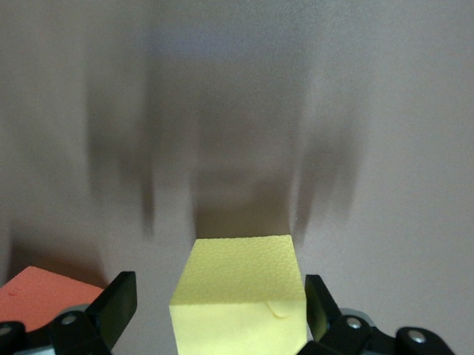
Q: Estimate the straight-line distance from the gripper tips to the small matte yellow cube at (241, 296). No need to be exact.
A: 4 cm.
